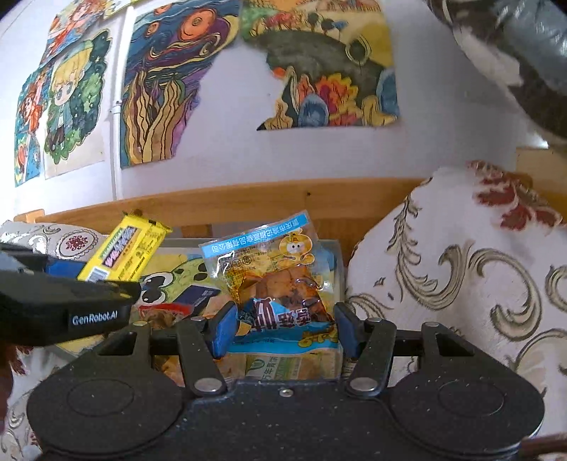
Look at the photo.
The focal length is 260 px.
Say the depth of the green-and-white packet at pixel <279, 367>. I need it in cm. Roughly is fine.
17 cm

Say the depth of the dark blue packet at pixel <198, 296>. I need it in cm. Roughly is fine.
30 cm

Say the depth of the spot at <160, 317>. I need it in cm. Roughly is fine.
22 cm

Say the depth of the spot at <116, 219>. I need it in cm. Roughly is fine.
40 cm

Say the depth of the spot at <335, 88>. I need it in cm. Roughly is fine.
38 cm

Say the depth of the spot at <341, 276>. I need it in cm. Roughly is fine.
27 cm

